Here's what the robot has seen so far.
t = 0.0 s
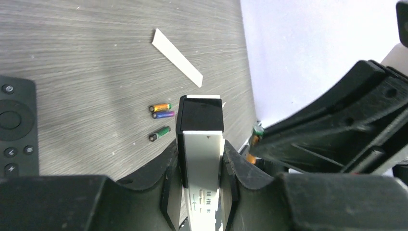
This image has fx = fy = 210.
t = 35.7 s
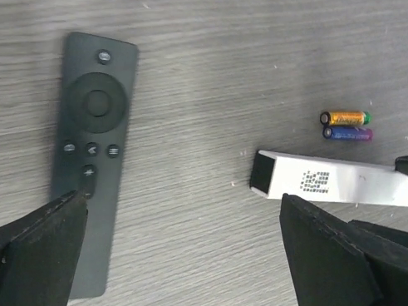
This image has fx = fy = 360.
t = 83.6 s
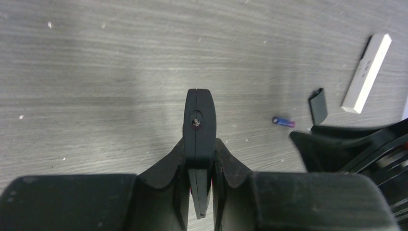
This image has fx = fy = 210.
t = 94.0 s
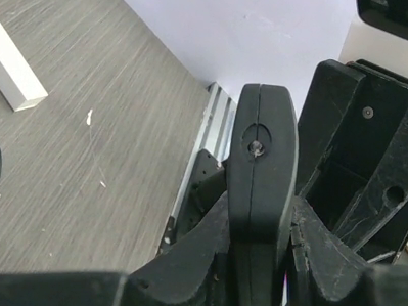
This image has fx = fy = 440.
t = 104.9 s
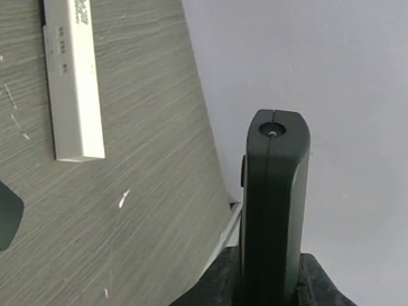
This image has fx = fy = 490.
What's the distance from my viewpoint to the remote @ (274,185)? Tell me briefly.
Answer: Maybe 8.9 centimeters.
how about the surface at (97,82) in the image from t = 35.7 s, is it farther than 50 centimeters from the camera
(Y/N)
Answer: N
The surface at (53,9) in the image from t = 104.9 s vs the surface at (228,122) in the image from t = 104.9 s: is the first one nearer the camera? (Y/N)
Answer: Y
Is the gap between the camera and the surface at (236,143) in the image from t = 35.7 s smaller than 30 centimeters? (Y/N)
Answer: Y
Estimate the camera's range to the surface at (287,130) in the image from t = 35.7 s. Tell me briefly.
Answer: It's roughly 26.4 centimeters from the lens.
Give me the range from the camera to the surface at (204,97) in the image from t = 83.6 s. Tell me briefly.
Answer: That's 8.9 centimeters.
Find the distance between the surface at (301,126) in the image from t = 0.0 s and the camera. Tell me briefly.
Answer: About 17.9 centimeters from the camera.
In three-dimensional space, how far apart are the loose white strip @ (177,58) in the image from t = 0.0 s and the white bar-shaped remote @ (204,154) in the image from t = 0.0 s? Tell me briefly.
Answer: Somewhere around 30.5 centimeters.
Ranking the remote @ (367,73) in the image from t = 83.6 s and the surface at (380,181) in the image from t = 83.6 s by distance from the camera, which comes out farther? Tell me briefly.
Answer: The farther one is the remote @ (367,73) in the image from t = 83.6 s.
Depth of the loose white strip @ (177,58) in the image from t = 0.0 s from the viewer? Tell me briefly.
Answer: Maybe 38.0 centimeters.
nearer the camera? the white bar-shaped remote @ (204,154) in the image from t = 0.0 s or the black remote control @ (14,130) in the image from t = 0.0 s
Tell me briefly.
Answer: It's the white bar-shaped remote.
